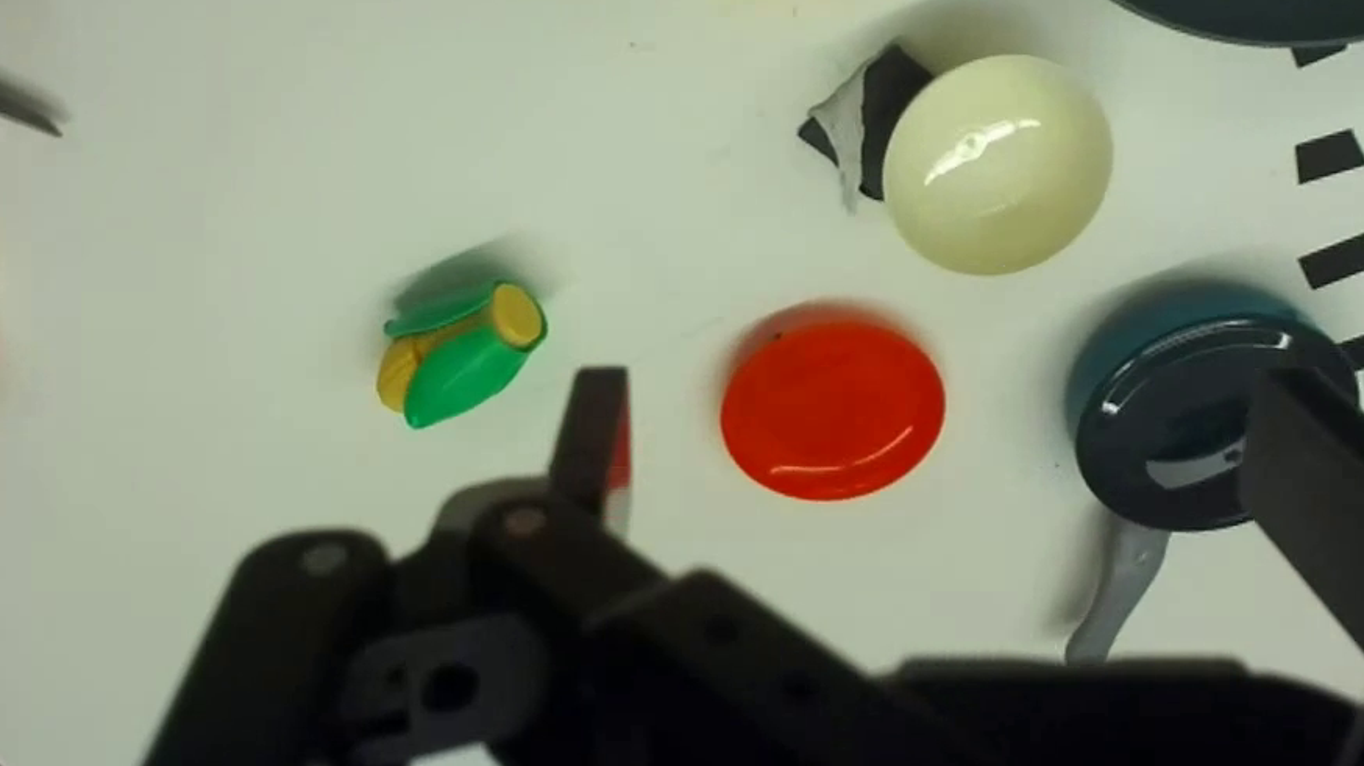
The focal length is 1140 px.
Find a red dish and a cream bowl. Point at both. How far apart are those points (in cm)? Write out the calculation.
Red dish: pixel (832, 404), depth ≈ 50.3 cm
Cream bowl: pixel (996, 166), depth ≈ 42.0 cm
Offset in the image plane ≈ 11.1 cm
Depth offset = 50.3 − 42.0 = 8.3 cm
Total distance = √(offset in the image plane² + depth offset²) = √(11.1² + 8.3²) = 13.9 cm
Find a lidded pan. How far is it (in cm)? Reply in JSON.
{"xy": [1188, 411], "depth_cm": 47.2}
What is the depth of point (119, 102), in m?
0.43
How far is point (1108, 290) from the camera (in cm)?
48.1
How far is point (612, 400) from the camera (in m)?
0.14
